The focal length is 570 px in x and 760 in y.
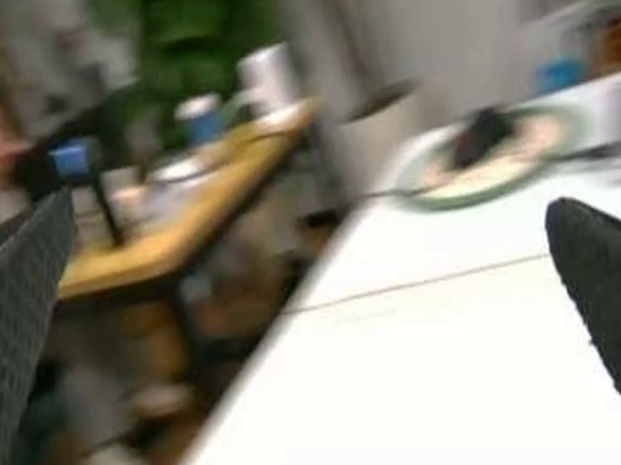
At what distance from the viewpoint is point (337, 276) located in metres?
0.653

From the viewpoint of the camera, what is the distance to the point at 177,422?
2206mm

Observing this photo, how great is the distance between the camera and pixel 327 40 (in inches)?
111.52

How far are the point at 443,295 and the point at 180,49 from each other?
2173mm

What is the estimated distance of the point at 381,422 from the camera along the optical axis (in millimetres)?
438

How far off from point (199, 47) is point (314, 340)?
208.7 centimetres

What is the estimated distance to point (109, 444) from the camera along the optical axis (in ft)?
6.230

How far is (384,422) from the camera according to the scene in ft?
1.434

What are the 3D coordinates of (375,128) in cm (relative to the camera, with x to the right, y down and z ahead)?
(25.8, -31.7, 231.3)

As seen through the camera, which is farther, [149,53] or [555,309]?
[149,53]

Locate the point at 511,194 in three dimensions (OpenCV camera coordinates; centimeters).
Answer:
(21.3, -3.1, 62.7)

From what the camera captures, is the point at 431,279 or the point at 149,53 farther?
the point at 149,53

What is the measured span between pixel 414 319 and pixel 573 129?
29.3cm

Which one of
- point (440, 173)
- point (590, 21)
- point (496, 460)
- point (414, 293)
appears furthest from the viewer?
point (590, 21)

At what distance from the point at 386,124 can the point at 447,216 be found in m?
1.688

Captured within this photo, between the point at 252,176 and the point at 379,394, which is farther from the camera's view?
the point at 252,176

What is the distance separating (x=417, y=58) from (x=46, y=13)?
7.197 feet

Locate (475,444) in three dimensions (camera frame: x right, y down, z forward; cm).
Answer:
(10.5, 10.3, 38.3)

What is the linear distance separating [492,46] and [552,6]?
64.5 centimetres

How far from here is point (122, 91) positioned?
267.0 cm

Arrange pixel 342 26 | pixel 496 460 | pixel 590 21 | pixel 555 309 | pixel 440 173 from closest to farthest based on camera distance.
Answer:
pixel 496 460 → pixel 555 309 → pixel 440 173 → pixel 590 21 → pixel 342 26

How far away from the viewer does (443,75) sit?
258.9 centimetres

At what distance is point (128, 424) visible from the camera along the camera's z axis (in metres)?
1.946
